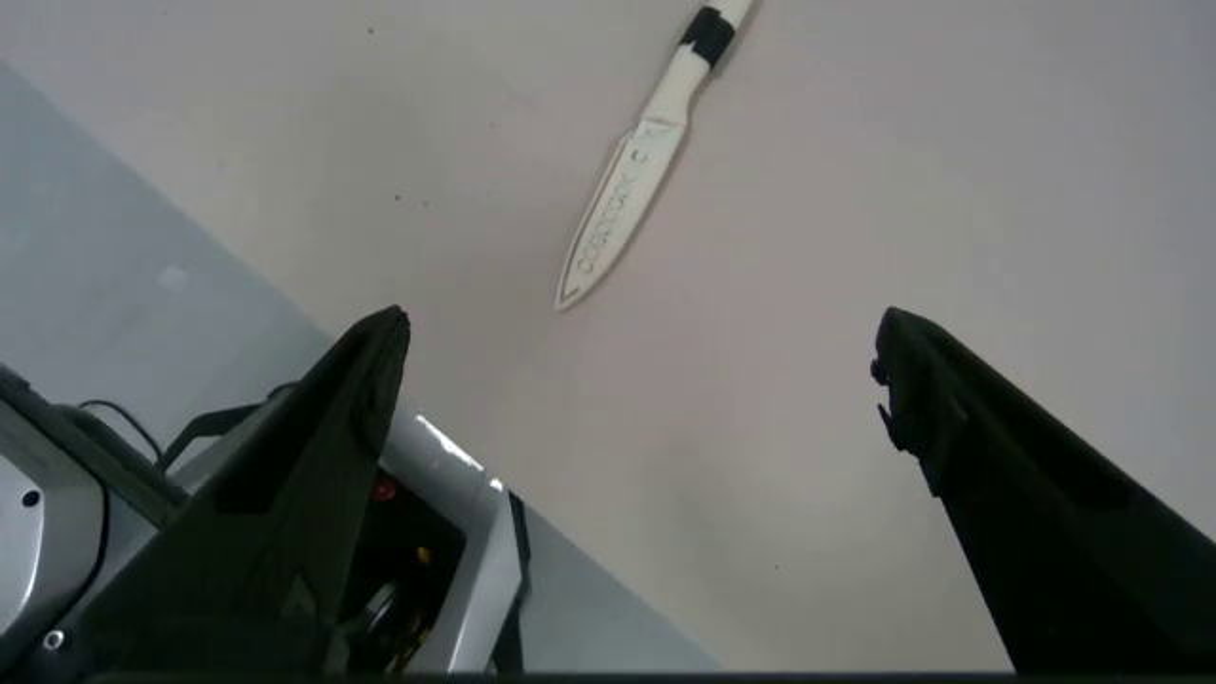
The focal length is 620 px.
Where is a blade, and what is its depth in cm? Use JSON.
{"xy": [648, 145], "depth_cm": 30.6}
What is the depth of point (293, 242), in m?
0.316
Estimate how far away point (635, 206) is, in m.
0.301
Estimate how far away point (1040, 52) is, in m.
0.322
